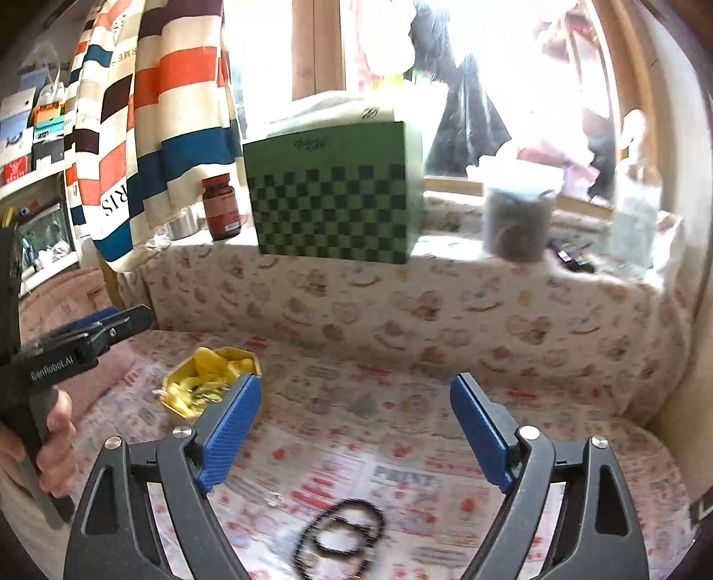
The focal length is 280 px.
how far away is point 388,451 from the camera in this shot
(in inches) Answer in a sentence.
The estimated depth of point 388,451 from the camera is 8.8 inches.
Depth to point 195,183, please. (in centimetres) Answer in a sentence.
The depth of point 195,183 is 34.0 centimetres.
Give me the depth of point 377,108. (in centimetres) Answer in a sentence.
The distance from the camera to point 377,108 is 21.5 centimetres.
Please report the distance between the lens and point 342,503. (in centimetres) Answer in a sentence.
The range from the camera to point 342,503 is 17.9 centimetres.
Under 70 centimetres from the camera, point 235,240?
yep
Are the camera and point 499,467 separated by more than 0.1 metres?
nope
